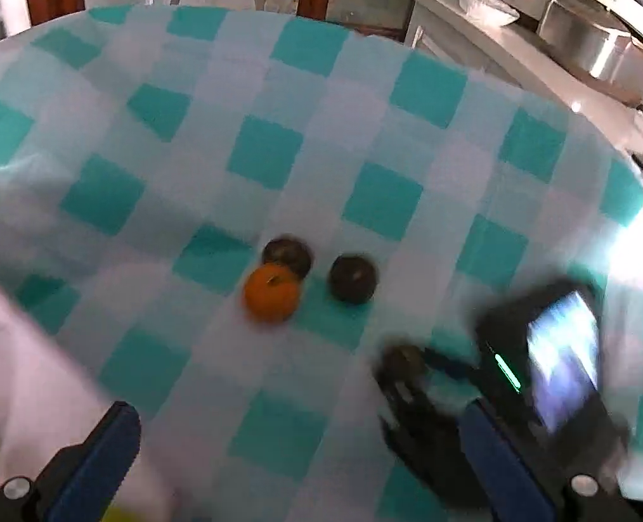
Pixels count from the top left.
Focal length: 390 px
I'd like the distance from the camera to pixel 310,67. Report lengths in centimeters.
roughly 31.2 centimeters
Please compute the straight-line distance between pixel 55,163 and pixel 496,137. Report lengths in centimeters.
roughly 37.0 centimeters
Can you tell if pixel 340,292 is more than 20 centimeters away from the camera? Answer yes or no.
yes
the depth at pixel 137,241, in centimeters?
roughly 29.8 centimeters
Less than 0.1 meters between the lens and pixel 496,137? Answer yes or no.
no
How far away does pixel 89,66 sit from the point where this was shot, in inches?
roughly 10.6 inches
